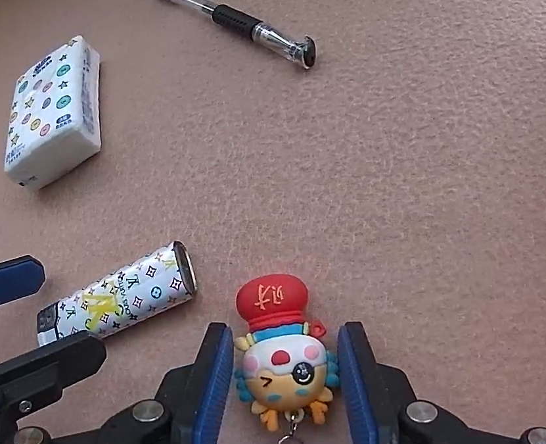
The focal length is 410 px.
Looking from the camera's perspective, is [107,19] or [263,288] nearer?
[263,288]

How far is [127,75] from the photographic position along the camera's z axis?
0.656 feet

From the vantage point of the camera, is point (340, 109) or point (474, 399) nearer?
point (474, 399)

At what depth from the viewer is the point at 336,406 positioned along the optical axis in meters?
0.118

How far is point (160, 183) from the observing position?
0.550 ft

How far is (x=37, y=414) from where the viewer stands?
0.153m

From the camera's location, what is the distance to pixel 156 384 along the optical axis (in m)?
0.140

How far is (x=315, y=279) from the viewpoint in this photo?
0.134 m

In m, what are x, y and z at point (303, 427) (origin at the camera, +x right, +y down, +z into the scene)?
(0.010, 0.067, 0.119)

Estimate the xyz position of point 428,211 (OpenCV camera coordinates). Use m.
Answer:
(0.052, -0.004, 0.129)

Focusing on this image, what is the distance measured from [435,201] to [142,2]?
0.214 metres

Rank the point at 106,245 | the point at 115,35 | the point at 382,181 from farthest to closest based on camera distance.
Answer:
1. the point at 115,35
2. the point at 106,245
3. the point at 382,181

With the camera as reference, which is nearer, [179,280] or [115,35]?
[179,280]

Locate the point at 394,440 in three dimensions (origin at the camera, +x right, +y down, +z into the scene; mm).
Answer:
(24, 43, 69)

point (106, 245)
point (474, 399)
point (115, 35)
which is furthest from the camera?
point (115, 35)

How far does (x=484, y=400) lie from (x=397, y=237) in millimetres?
61

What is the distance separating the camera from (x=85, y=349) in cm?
12.6

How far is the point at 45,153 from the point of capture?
171 millimetres

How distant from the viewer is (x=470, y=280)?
0.118 meters

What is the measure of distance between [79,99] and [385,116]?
0.458ft

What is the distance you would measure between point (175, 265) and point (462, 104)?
0.398ft

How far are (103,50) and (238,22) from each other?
0.326 ft

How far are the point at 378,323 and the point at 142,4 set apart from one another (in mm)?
229
